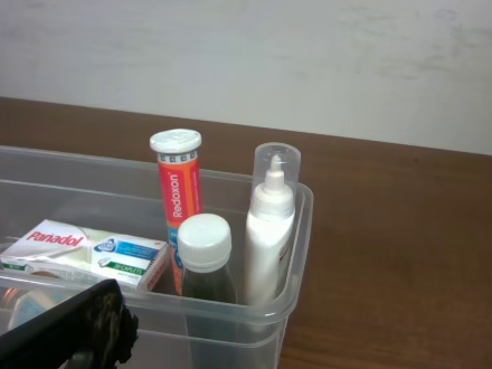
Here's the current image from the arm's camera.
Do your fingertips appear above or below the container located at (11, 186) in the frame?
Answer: Below
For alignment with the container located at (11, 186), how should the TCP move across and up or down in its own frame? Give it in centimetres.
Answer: 26.0 centimeters to the left, 8.0 centimeters down
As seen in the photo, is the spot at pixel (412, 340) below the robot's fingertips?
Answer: Yes
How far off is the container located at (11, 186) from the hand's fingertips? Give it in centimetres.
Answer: About 34.6 centimeters
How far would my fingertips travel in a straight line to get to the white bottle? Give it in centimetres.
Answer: About 14.5 centimeters
